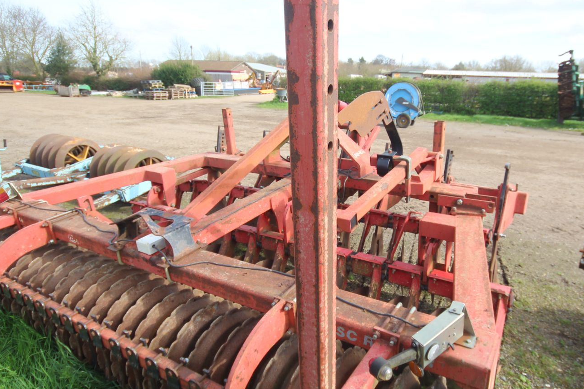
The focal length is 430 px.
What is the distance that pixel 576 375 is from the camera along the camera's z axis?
110 inches

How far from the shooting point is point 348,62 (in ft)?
198

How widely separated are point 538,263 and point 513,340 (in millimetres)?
1723

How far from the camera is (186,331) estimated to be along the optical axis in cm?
215

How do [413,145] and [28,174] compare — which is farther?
[413,145]

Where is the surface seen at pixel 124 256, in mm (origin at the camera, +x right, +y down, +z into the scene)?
(-950, 360, 2536)

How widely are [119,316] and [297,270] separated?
161 cm

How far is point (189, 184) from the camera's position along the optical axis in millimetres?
4961

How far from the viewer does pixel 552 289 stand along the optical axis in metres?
3.95

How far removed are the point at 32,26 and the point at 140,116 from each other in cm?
3741

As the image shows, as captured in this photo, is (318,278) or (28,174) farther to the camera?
(28,174)

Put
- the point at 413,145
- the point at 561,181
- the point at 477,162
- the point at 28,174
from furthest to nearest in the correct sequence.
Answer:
the point at 413,145
the point at 477,162
the point at 561,181
the point at 28,174

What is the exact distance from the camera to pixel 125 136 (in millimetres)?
14355

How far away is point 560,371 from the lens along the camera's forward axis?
2822mm

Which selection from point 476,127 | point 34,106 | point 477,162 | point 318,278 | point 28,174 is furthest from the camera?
point 34,106

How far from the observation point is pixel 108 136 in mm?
14322

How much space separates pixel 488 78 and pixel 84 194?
146 feet

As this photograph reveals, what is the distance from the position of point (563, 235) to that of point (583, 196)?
2441mm

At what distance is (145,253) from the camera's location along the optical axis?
2.28m

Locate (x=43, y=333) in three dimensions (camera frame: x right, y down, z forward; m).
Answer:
(-1.62, 0.92, 2.94)

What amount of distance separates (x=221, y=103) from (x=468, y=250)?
27.8 m

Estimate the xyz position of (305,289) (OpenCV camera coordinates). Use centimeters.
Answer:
(4, 26, 115)

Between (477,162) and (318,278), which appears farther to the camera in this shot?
(477,162)
